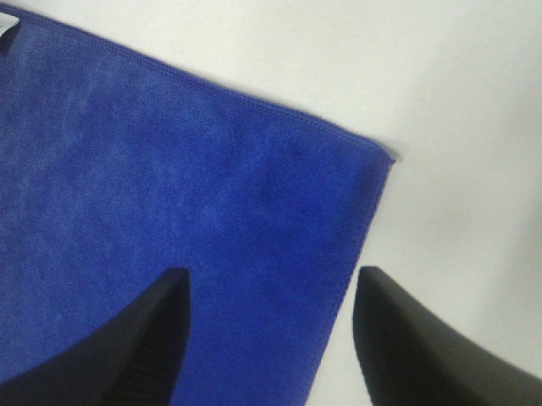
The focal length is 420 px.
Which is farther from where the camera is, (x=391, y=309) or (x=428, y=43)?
(x=428, y=43)

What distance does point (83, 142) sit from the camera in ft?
0.88

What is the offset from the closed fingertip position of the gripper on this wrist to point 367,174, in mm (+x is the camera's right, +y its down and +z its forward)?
(48, -38, 92)

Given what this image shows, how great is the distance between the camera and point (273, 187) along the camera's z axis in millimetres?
229

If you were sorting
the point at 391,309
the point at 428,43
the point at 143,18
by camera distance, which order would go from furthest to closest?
the point at 143,18
the point at 428,43
the point at 391,309

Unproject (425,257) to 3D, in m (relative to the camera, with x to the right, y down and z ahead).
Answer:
(0.076, 0.034, 0.211)

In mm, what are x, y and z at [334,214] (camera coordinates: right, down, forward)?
(33, 14, 220)

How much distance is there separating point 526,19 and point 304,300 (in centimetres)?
17.0

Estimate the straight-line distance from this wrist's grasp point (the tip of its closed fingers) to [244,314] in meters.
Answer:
0.14

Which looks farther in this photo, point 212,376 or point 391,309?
point 212,376

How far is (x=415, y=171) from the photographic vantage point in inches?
8.12

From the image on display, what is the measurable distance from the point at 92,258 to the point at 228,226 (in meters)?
0.10

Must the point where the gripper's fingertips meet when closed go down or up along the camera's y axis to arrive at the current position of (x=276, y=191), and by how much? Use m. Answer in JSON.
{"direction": "up", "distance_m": 0.030}

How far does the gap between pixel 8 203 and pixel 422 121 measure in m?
0.27

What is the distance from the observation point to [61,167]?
0.904ft

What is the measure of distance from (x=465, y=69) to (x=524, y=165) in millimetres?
50

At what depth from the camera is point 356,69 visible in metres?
0.21

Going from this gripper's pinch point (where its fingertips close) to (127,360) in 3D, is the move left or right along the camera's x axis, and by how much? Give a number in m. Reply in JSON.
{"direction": "left", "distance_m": 0.025}

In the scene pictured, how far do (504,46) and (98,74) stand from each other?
0.713 feet

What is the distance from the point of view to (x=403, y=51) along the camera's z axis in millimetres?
200

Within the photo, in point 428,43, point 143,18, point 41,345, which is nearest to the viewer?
point 428,43

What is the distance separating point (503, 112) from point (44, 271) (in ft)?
0.96

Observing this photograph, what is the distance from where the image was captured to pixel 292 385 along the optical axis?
245 millimetres

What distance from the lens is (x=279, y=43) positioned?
22.0cm

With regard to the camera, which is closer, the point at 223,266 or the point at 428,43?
the point at 428,43

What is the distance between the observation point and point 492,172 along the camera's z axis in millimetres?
196

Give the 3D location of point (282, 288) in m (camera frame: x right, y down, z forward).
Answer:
(0.006, 0.056, 0.237)
